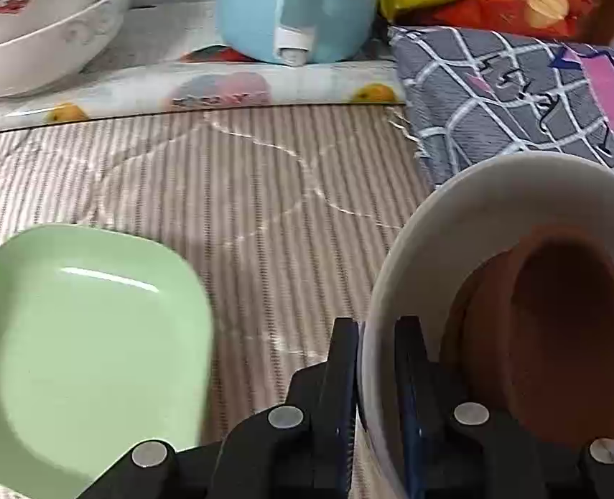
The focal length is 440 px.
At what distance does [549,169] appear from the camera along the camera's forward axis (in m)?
0.113

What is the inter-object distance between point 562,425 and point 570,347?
0.99 inches

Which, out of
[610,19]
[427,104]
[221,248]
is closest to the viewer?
[221,248]

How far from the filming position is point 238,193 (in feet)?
0.945

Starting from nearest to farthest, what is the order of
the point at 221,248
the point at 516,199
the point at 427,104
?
the point at 516,199 < the point at 221,248 < the point at 427,104

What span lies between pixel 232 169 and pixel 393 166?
0.116 meters

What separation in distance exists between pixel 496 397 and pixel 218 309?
0.183 meters

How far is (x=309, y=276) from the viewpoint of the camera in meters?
0.262

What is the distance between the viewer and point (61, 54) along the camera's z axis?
0.270 m

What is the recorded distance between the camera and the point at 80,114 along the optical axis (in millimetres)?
296

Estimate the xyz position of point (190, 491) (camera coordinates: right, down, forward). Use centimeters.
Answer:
(-2.2, 4.4, 7.0)

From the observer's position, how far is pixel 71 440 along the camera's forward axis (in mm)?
191

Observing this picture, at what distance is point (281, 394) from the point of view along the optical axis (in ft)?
0.733

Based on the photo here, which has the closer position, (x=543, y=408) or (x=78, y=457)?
(x=543, y=408)

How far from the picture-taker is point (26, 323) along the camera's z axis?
0.690 feet

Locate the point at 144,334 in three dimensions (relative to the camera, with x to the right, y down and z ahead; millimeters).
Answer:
(-87, 45, 221)

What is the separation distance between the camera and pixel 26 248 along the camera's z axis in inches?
8.40

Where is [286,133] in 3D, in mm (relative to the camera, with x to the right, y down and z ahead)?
(-17, -85, 320)

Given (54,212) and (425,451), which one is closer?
(425,451)

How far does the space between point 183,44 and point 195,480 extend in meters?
0.389

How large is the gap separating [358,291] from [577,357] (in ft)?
0.503
